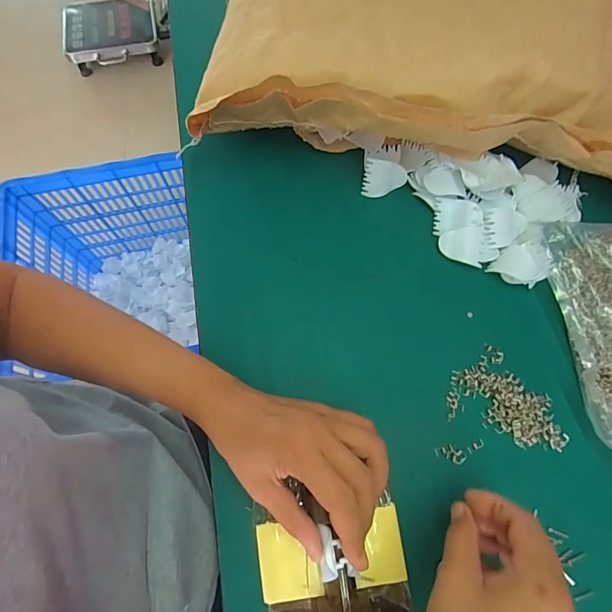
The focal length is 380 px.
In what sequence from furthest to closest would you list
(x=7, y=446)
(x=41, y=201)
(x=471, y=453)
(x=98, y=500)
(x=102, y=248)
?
1. (x=102, y=248)
2. (x=41, y=201)
3. (x=471, y=453)
4. (x=98, y=500)
5. (x=7, y=446)

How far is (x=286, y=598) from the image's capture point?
0.910ft

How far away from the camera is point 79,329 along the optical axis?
310 millimetres

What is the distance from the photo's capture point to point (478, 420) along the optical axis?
332 mm

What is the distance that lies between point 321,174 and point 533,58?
0.706ft

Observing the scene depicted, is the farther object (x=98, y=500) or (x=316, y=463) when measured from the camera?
(x=98, y=500)

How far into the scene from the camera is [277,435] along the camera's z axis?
26.0 cm

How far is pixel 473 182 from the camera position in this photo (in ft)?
1.226

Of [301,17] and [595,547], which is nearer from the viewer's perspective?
[595,547]

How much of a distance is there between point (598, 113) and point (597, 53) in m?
0.054

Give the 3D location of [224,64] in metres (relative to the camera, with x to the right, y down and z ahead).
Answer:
(-0.082, -0.244, 0.386)

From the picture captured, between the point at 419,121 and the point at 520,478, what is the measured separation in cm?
31.6

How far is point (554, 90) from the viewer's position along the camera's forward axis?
36.0 centimetres

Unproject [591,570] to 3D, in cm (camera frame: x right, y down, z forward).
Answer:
(22.0, 20.4, 29.4)

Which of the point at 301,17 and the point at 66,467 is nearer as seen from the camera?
the point at 66,467

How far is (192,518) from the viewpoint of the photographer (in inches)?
15.14

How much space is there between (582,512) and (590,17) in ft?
1.395

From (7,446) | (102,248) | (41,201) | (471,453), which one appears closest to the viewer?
(7,446)

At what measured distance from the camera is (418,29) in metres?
0.367

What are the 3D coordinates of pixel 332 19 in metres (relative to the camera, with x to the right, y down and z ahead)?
(0.025, -0.271, 0.361)

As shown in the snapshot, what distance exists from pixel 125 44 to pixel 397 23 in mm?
1293

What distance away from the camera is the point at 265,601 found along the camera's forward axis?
277 millimetres

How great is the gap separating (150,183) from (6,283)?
0.635 meters
